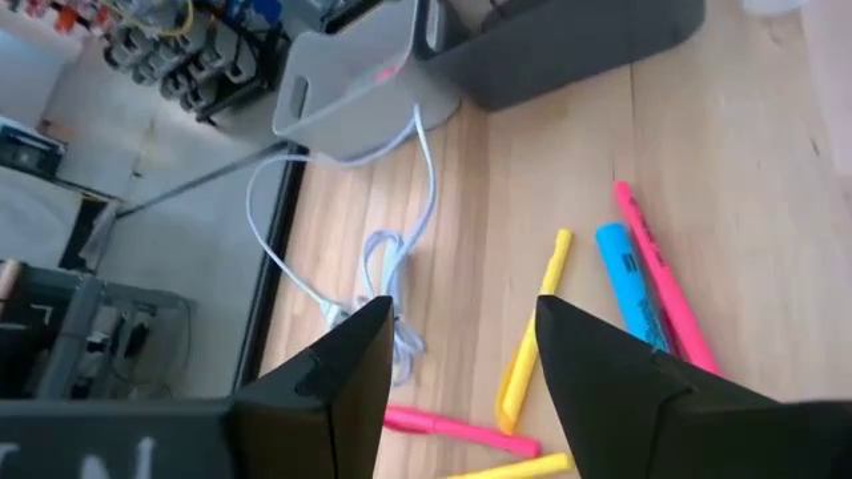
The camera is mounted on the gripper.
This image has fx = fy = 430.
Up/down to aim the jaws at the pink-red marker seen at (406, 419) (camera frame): down
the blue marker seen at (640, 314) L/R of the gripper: right
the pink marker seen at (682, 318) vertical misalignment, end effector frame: down by 5.9 centimeters
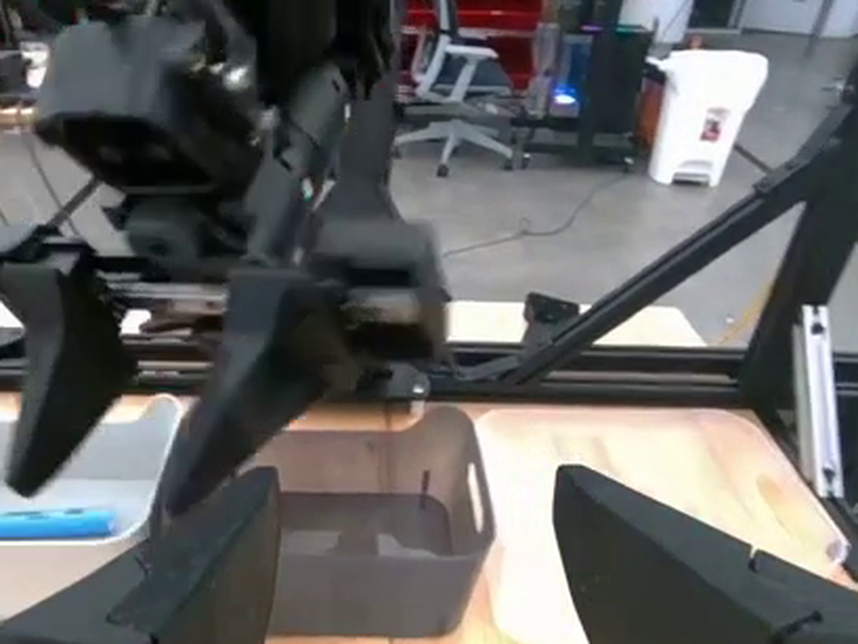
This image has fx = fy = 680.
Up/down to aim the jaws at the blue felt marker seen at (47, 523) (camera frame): down
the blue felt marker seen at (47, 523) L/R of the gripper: left
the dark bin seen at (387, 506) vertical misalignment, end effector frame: down by 20.3 centimeters
